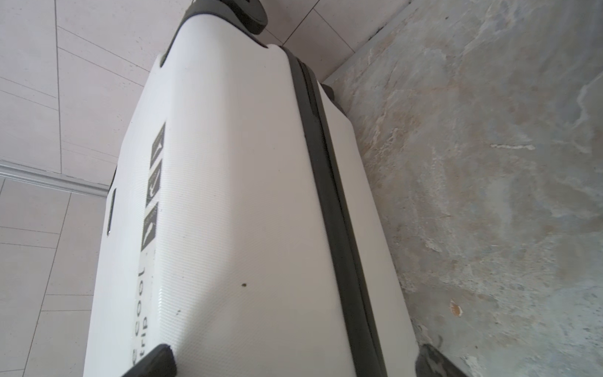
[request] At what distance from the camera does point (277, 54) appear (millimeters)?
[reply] I'd estimate 202 mm.
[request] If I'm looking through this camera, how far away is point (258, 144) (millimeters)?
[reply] The camera is 142 mm from point (258, 144).
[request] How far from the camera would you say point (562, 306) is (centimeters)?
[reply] Estimated at 16.3 cm.
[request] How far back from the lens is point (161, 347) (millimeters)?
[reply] Roughly 80 mm.
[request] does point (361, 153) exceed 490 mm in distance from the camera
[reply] no
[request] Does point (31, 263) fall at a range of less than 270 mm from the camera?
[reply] no
